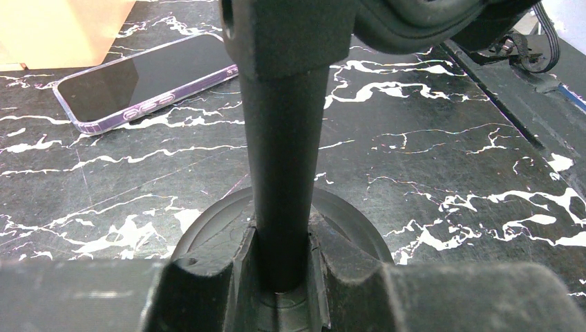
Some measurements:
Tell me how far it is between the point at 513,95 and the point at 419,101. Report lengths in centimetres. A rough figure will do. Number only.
9

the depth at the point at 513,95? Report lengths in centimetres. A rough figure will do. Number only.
26

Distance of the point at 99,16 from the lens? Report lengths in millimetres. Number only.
287

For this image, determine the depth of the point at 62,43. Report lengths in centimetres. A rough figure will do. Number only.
26

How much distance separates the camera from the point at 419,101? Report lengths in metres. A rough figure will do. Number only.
0.25

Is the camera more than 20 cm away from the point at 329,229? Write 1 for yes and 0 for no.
0

